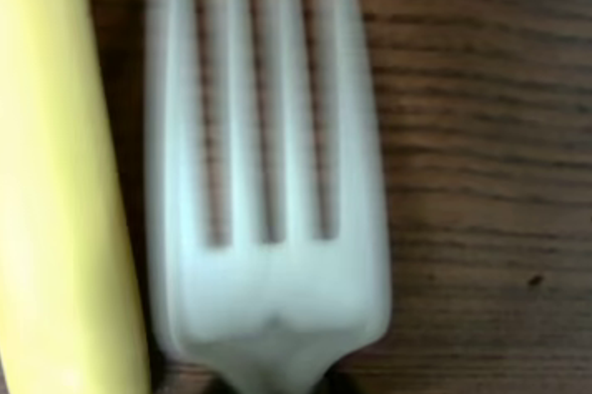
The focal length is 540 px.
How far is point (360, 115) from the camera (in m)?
0.068
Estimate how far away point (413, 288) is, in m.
0.084
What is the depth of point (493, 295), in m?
0.086
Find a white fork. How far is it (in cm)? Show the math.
Pixel: (270, 305)
Edge pixels: (150, 230), (384, 221)
Size in pixels = sqrt((384 - 150)**2 + (230 - 221)**2) = 234 px
Real size ~ 3.2 cm
Depth = focal length * real size / size in pixels = 540 * 3.2 / 234 = 7.4 cm
